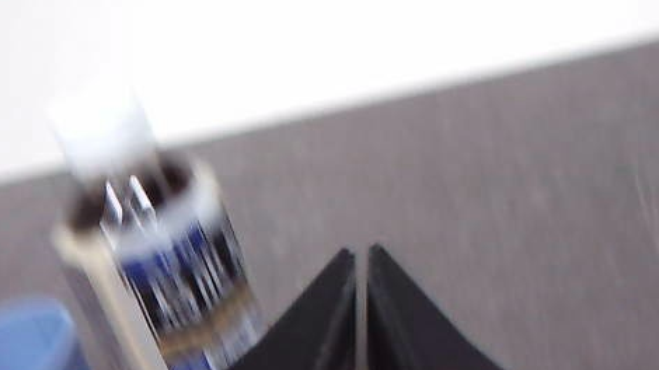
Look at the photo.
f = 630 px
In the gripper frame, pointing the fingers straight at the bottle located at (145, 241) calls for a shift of 7.6 cm left and 5.0 cm down.
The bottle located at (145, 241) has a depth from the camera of 22.5 cm.
